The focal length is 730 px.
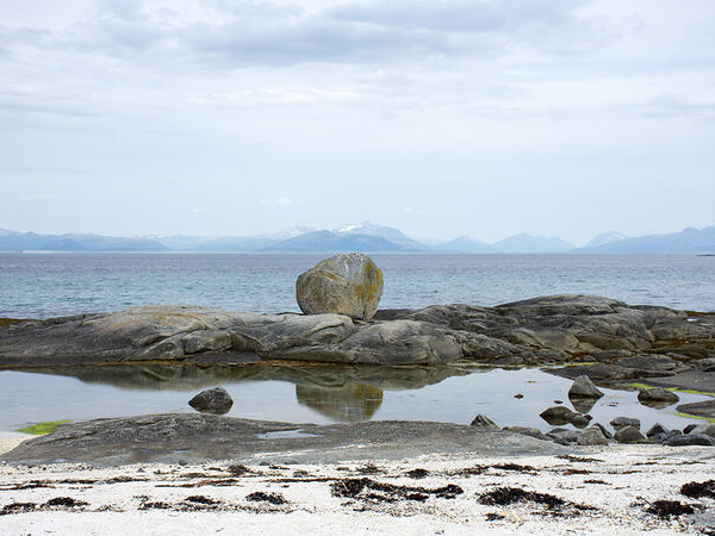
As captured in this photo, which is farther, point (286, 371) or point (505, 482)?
point (286, 371)

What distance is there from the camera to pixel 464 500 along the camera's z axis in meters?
8.67

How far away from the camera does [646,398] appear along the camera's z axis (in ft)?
63.6

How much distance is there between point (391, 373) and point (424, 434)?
32.6ft

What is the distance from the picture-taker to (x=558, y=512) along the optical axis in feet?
26.7

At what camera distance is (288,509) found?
8228 millimetres

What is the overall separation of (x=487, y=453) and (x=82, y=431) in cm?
774

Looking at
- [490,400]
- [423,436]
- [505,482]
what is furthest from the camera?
[490,400]

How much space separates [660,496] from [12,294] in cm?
6900

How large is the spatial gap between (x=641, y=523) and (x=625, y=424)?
29.2 ft

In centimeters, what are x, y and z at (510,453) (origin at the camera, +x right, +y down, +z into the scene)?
(266, 323, 1270)

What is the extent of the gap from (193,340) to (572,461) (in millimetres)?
17657

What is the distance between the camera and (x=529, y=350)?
92.1 ft

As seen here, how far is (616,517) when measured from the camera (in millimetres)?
7963

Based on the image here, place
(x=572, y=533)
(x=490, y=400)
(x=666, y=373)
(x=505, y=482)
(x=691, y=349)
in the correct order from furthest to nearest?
(x=691, y=349)
(x=666, y=373)
(x=490, y=400)
(x=505, y=482)
(x=572, y=533)

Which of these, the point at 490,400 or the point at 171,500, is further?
the point at 490,400

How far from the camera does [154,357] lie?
2567cm

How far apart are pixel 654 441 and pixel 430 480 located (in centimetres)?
671

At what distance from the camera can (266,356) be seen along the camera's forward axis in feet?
85.9

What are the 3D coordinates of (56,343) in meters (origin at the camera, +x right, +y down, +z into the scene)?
(-11.02, 2.78, 26.40)

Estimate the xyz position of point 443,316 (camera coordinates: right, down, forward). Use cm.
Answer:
(396, 222, 3337)

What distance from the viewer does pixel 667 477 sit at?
974 centimetres

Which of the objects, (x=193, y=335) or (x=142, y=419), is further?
(x=193, y=335)
